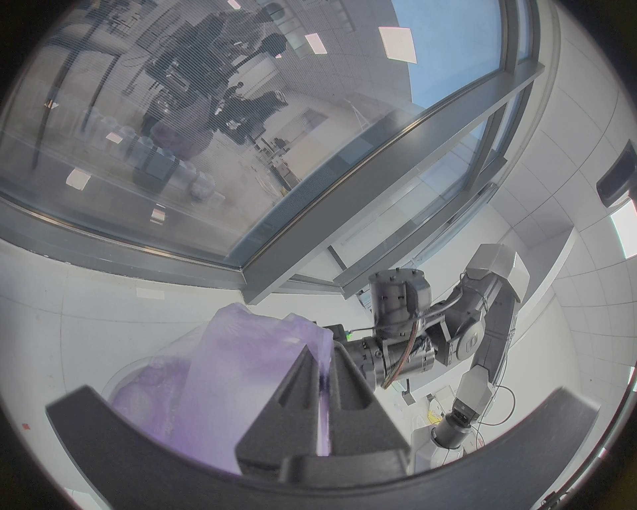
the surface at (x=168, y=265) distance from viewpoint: 0.46 m
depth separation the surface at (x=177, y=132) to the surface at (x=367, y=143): 0.32 m
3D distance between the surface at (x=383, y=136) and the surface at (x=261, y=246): 0.66 m
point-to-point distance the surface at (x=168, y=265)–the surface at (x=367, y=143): 0.83 m
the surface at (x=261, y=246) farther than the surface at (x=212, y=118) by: 0.42 m
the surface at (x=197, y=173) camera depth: 0.35 m
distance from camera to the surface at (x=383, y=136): 0.57 m
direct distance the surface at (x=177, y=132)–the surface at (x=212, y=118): 0.08 m
